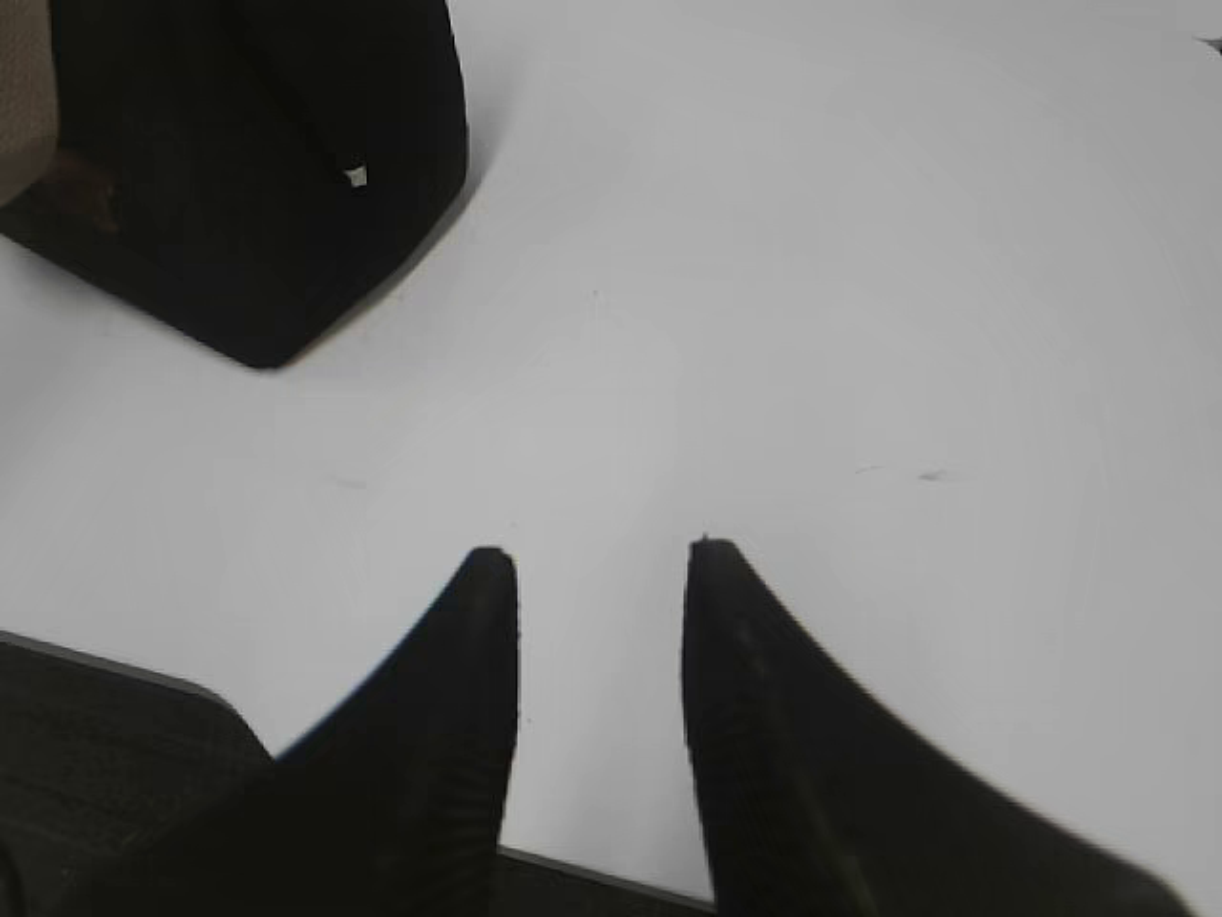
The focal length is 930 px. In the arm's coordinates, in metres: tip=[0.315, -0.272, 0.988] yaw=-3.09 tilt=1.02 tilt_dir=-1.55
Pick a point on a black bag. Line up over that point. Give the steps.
Black bag: pixel (260, 157)
Going straight down, the gripper lands at: (562, 881)
Offset right in the picture ≈ -0.117 m
Offset up in the picture ≈ 0.232 m
Picture right, in the arm's axes = (cos(yaw), sin(yaw)) = (cos(-3.09), sin(-3.09)) = (-0.999, -0.052)
Picture up, in the arm's axes = (-sin(yaw), cos(yaw)) = (0.052, -0.999)
Move = offset right × picture right + offset up × picture up = -0.117 × (-0.999, -0.052) + 0.232 × (0.052, -0.999) = (0.129, -0.226) m
New position = tip + move = (0.315, -0.272) + (0.129, -0.226) = (0.444, -0.498) m
Length of the move = √(0.129² + (-0.226)²) = 0.260 m
Lined up already (within 0.02 m)? 0.260 ≥ 0.02, so no
